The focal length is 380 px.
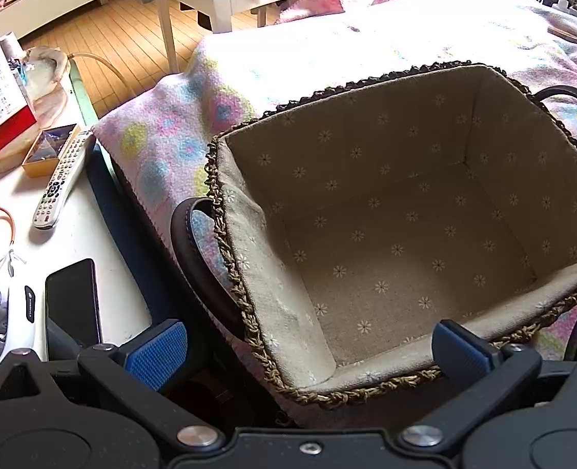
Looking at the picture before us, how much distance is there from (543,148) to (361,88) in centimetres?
13.5

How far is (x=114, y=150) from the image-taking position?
1.449 feet

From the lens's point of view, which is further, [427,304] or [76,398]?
[427,304]

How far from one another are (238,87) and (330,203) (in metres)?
0.190

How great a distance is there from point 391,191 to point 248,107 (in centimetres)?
17.4

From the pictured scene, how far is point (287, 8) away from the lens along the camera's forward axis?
728 millimetres

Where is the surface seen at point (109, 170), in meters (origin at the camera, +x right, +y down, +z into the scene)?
(-0.250, -0.088, 0.491)

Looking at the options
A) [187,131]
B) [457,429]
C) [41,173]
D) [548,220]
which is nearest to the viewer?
[457,429]

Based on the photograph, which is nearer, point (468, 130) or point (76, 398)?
point (76, 398)

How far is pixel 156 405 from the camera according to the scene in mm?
69

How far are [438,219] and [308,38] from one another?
1.166 feet

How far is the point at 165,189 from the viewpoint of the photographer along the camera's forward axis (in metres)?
0.369

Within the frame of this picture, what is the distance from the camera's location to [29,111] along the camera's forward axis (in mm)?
526

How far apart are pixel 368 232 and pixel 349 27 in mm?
398

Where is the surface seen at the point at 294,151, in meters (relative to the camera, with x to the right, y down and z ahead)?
(0.004, -0.057, 0.262)

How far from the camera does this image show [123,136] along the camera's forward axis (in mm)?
435

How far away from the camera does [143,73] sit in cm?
118.4

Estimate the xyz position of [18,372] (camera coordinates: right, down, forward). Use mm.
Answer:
(-70, 35, 76)

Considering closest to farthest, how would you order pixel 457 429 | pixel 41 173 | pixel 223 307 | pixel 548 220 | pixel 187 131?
1. pixel 457 429
2. pixel 223 307
3. pixel 548 220
4. pixel 187 131
5. pixel 41 173

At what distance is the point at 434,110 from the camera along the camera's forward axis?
262mm

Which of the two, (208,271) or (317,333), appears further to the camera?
(317,333)

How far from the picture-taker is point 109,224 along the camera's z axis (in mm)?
434

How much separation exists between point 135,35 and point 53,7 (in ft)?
2.672
